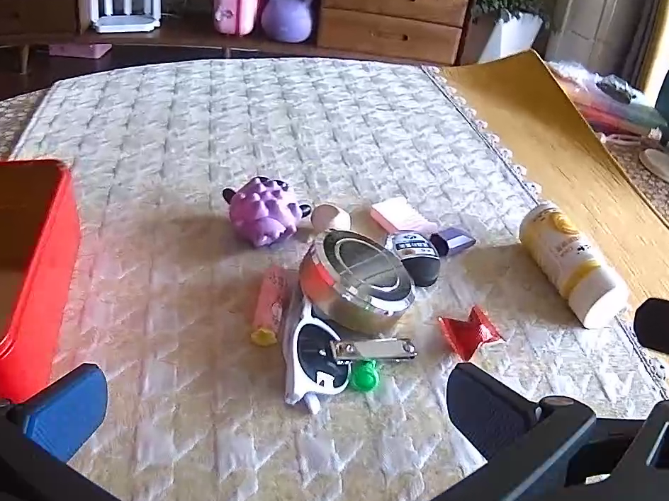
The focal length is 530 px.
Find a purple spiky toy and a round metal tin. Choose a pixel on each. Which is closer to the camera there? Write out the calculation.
Purple spiky toy: at (263, 211), depth ≈ 37.1 cm
Round metal tin: at (357, 279), depth ≈ 32.1 cm
Depths: 32.1 < 37.1
Closer to the camera: round metal tin
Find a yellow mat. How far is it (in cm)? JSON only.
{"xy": [596, 209], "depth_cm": 49.2}
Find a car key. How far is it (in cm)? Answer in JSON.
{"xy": [415, 252], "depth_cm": 38.3}
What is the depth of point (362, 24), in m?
1.669
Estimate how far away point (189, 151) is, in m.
0.499
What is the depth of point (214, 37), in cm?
174.7
